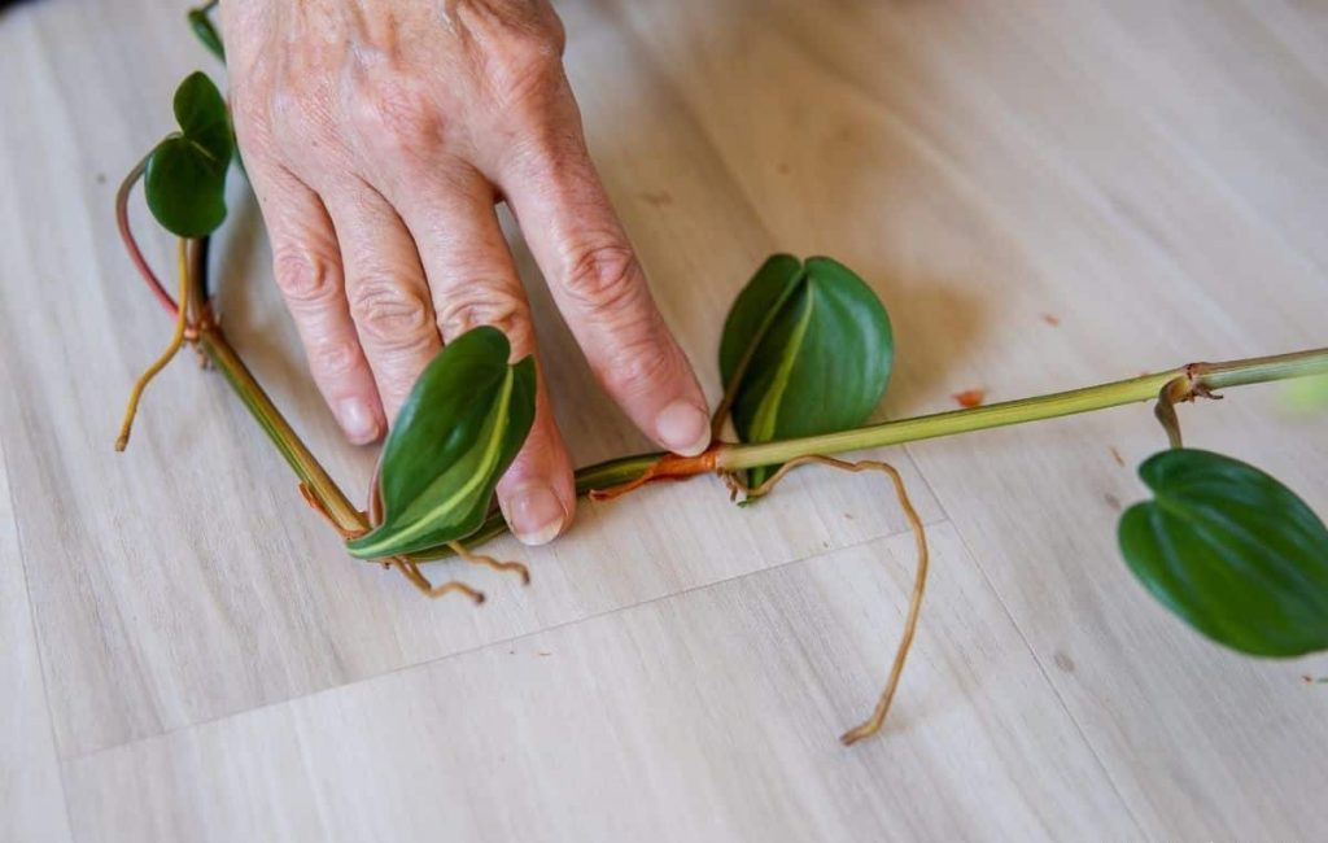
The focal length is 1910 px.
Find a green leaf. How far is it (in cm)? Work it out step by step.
Pixel: (450, 446)
Edge pixels: (392, 555), (506, 337)
Size in the image = sqrt((506 - 392)^2 + (555 - 337)^2) = 246 px
Real size ≈ 5.1 cm
Depth = focal length * real size / size in the image = 1910 * 5.1 / 246 = 39.6 cm
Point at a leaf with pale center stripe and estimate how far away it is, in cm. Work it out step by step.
Pixel: (806, 350)
Edge pixels: (752, 484), (839, 263)
Size in the image = sqrt((839 - 752)^2 + (484 - 263)^2) = 238 px
Real size ≈ 5.6 cm
Depth = focal length * real size / size in the image = 1910 * 5.6 / 238 = 44.9 cm
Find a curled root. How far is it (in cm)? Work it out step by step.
Pixel: (917, 588)
Edge pixels: (826, 458), (885, 721)
Size in the image = sqrt((885 - 826)^2 + (721 - 458)^2) = 270 px
Real size ≈ 5.8 cm
Depth = focal length * real size / size in the image = 1910 * 5.8 / 270 = 41.0 cm
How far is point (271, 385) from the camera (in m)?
0.47
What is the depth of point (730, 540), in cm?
44.3
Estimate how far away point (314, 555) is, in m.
0.44
